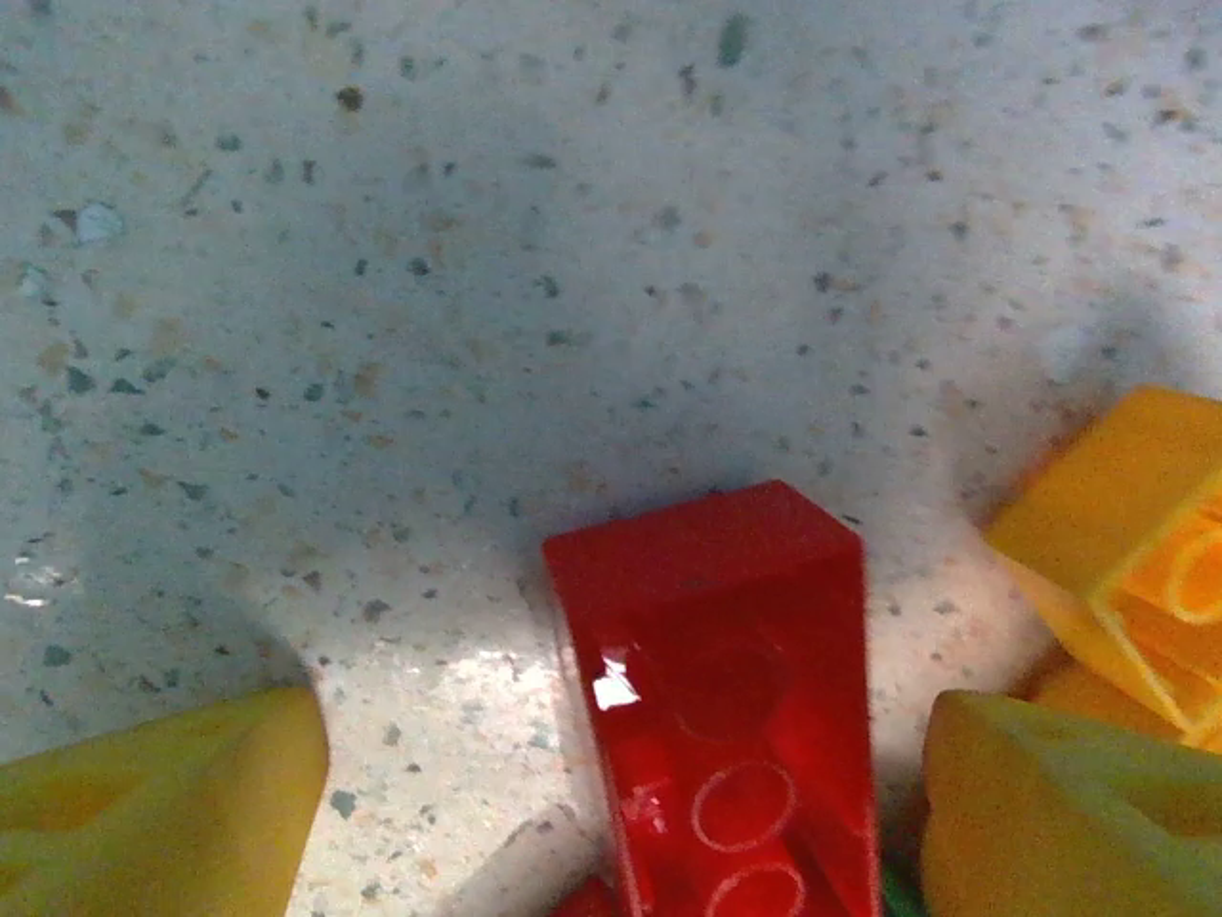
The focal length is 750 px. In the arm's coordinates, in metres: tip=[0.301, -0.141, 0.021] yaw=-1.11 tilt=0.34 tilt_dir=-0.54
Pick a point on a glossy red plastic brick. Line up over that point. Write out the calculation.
Glossy red plastic brick: at (716, 709)
Where the gripper would land: (621, 730)
Error right in the picture ≈ 0.007 m
Error up in the picture ≈ 0.010 m
Picture right, in the arm's axes = (cos(yaw), sin(yaw)) = (cos(-1.11), sin(-1.11)) = (0.445, -0.896)
Picture up, in the arm's axes = (-sin(yaw), cos(yaw)) = (0.896, 0.445)
Move = error right · picture right + error up · picture up = 0.007 · (0.445, -0.896) + 0.010 · (0.896, 0.445) = (0.012, -0.002) m
Goal = tip + move = (0.301, -0.141) + (0.012, -0.002) = (0.313, -0.143) m
Distance to move = √(0.012² + (-0.002)²) = 0.012 m
Lined up before the move (within 0.02 m)? 0.012 < 0.02, so yes
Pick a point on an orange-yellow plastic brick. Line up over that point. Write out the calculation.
Orange-yellow plastic brick: at (1137, 537)
Where the gripper would land: (621, 730)
Error right in the picture ≈ 0.061 m
Error up in the picture ≈ 0.024 m
Picture right, in the arm's axes = (cos(yaw), sin(yaw)) = (cos(-1.11), sin(-1.11)) = (0.445, -0.896)
Picture up, in the arm's axes = (-sin(yaw), cos(yaw)) = (0.896, 0.445)
Move = error right · picture right + error up · picture up = 0.061 · (0.445, -0.896) + 0.024 · (0.896, 0.445) = (0.049, -0.044) m
Goal = tip + move = (0.301, -0.141) + (0.049, -0.044) = (0.350, -0.185) m
Distance to move = √(0.049² + (-0.044)²) = 0.066 m
Lined up before the move (within 0.02 m)? 0.066 ≥ 0.02, so no
